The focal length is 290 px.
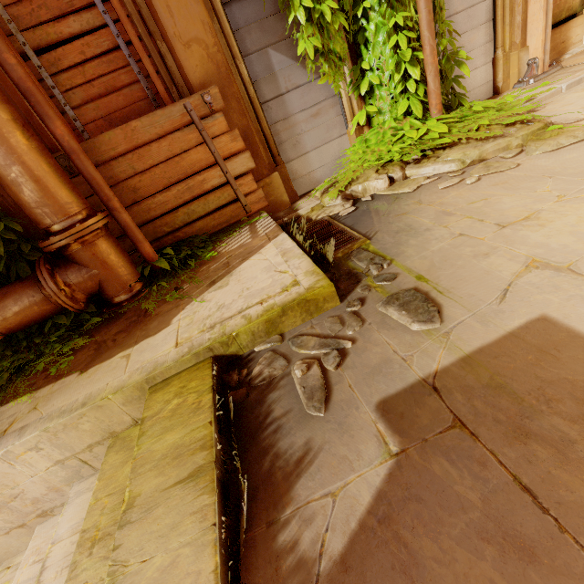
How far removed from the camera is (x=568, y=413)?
1093 mm

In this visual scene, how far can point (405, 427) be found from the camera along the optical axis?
1276 millimetres

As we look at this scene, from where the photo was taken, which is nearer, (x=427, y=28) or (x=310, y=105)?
(x=427, y=28)

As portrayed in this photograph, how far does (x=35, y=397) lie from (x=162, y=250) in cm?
216

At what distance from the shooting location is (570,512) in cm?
89

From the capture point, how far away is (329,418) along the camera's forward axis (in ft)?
4.75

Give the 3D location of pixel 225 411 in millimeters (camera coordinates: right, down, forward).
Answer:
(-393, 708, 1735)

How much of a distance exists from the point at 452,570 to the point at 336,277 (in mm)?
1853

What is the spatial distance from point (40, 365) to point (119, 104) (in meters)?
3.06

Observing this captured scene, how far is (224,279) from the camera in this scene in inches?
111

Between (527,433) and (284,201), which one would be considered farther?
(284,201)

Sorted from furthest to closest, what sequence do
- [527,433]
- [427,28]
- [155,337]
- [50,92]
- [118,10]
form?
[427,28], [50,92], [118,10], [155,337], [527,433]

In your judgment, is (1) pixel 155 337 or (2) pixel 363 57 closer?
(1) pixel 155 337

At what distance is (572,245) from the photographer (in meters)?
1.75

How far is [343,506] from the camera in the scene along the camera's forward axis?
1.13m

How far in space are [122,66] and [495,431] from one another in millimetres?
4757

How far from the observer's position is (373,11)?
3654mm

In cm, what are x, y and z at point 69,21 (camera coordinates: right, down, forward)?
(-236, -288, 311)

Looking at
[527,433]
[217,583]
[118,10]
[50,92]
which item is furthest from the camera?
[50,92]

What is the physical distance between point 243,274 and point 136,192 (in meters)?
2.10

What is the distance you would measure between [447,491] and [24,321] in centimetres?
402

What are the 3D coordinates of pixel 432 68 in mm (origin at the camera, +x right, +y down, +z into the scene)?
(1808, -2861, 3744)

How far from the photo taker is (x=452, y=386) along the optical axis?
1.34 meters
